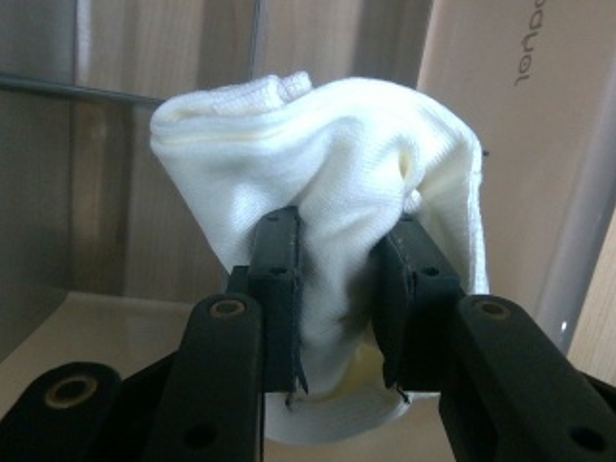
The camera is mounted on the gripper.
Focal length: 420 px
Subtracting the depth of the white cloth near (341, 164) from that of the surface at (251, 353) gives -1.4 inches.
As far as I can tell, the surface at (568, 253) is 3.1 inches from the camera.
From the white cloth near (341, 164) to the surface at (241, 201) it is 1.1 inches.
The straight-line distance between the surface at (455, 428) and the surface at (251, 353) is 1.5 inches.
